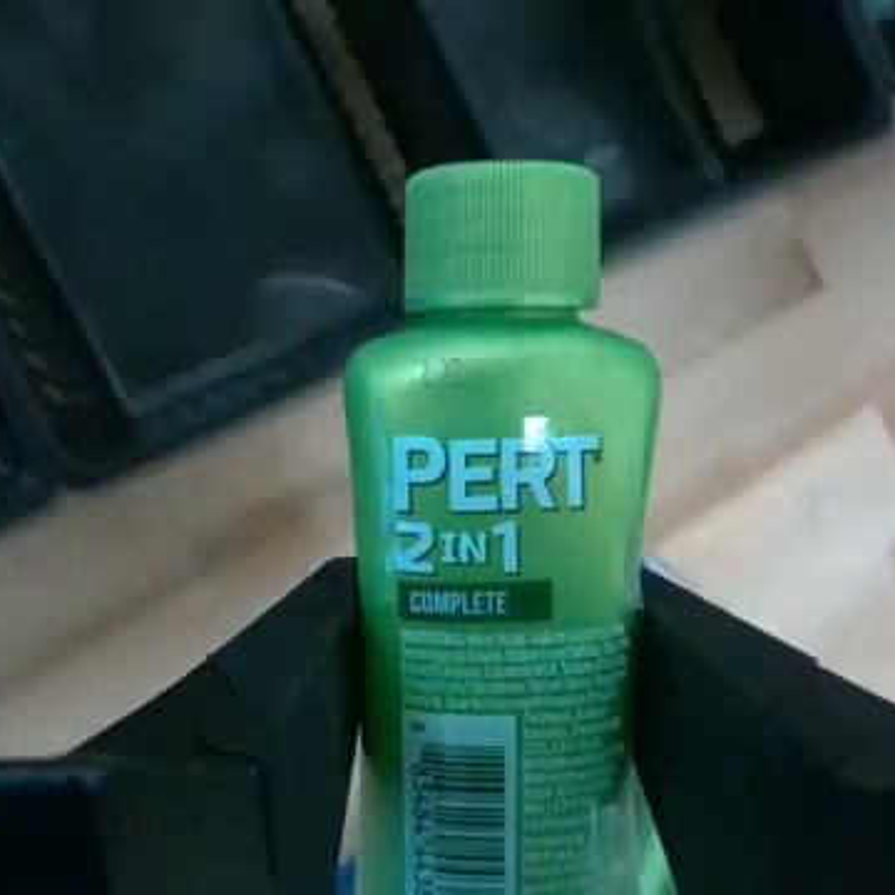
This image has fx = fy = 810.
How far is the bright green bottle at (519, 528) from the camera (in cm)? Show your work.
True span ≈ 3.2 cm
Opposite edges: (356, 528), (640, 528)
Apparent span = 640 - 356 = 284 px
Distance from the camera = focal length * true span / apparent span = 810 * 3.2 / 284 = 9.1 cm
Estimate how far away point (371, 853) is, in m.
0.093
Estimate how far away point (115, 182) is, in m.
0.204
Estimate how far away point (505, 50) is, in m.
0.241
